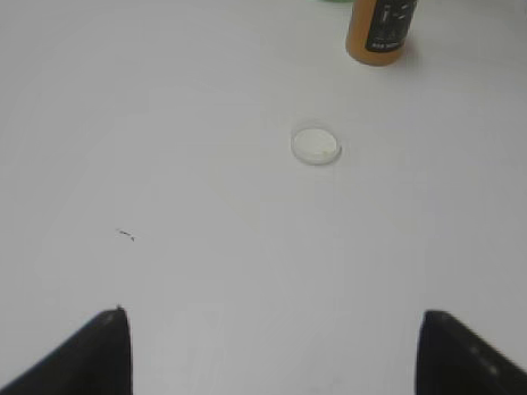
<question>I need the width of the small white cap. Tell me briefly.</question>
<answer>Approximately 3.8 cm.</answer>
<question>What is the distance between the camera and the small white cap? Answer in a sentence.</question>
<answer>It's roughly 43.9 cm from the lens.</answer>
